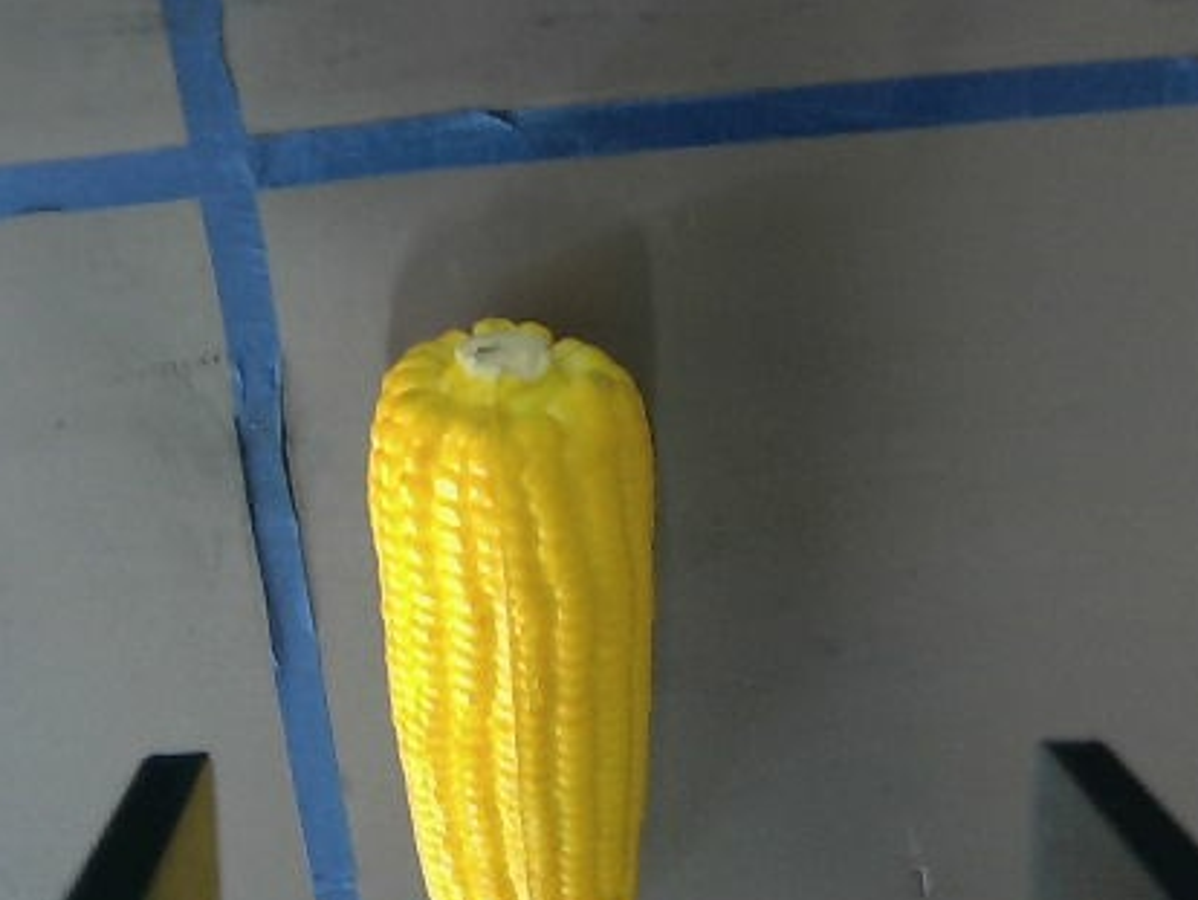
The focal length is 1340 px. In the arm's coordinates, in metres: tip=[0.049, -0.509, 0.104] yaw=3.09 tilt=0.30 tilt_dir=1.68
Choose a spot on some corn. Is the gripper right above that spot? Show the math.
Corn: at (510, 481)
Spot straight below the gripper: (563, 498)
Gap right in the image: about -0.009 m
Gap up in the image: about 0.003 m
Image right, in the arm's axes = (cos(yaw), sin(yaw)) = (cos(3.09), sin(3.09)) = (-0.999, 0.052)
Image up, in the arm's axes = (-sin(yaw), cos(yaw)) = (-0.052, -0.999)
Move = gap right * image right + gap up * image up = -0.009 * (-0.999, 0.052) + 0.003 * (-0.052, -0.999) = (0.009, -0.003) m
New position = tip + move = (0.049, -0.509) + (0.009, -0.003) = (0.058, -0.512) m
Distance to move = sqrt(0.009^2 + (-0.003)^2) = 0.009 m
Lined up (within 0.02 m)? 0.009 < 0.02, so yes
